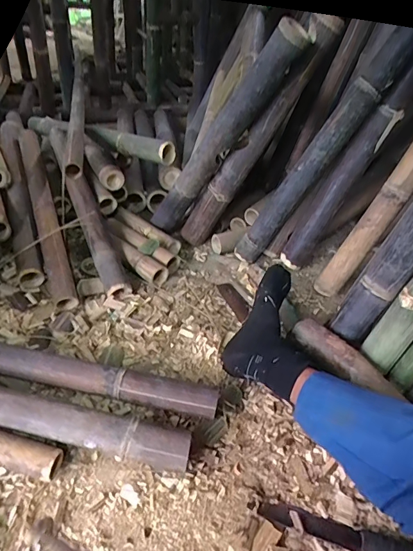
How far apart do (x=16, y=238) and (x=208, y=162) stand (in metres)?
0.489

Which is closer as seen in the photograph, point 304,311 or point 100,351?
point 100,351

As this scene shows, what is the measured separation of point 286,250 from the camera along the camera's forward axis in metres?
1.053

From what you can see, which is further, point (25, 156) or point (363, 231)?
point (25, 156)

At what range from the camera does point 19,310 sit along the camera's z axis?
852 mm

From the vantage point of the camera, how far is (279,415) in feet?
2.292

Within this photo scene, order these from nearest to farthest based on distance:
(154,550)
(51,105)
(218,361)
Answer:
(154,550) < (218,361) < (51,105)

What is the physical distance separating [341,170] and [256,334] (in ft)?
1.560

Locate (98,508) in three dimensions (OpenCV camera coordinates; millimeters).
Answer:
(-152, 327, 565)

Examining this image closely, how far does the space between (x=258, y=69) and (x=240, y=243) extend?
0.415m

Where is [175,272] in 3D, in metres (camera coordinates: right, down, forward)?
(-0.079, -0.007, 1.018)

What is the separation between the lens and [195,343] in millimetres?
814

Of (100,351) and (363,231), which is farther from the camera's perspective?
(363,231)

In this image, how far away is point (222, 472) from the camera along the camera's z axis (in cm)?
61.7

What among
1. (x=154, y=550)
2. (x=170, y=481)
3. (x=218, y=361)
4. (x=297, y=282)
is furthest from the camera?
(x=297, y=282)

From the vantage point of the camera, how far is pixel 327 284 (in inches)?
37.73

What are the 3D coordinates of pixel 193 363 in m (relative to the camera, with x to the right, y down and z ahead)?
(-0.024, 0.172, 0.782)

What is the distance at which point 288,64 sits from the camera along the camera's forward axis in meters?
0.793

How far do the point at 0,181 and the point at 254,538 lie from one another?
95.4 cm

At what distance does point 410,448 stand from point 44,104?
190.8 cm

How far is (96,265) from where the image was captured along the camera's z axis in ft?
3.101

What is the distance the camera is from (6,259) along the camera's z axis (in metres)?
0.992

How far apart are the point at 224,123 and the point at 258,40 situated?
0.351 meters
